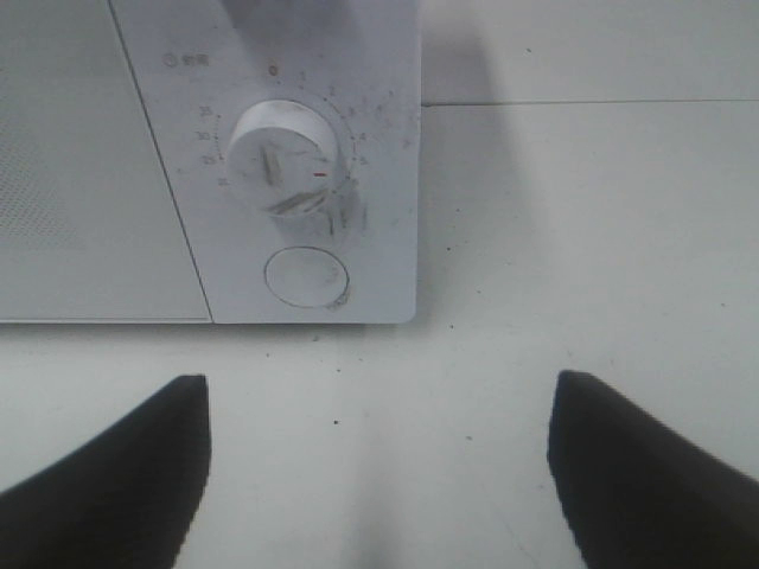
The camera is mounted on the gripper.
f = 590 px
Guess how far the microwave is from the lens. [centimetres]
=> 21.6
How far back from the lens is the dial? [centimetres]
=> 19.5
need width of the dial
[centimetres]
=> 3.9
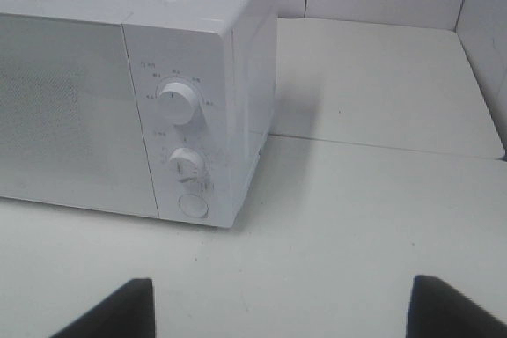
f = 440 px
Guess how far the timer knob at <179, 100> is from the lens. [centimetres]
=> 41.6
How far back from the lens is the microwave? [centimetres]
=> 44.3
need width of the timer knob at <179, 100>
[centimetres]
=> 3.7
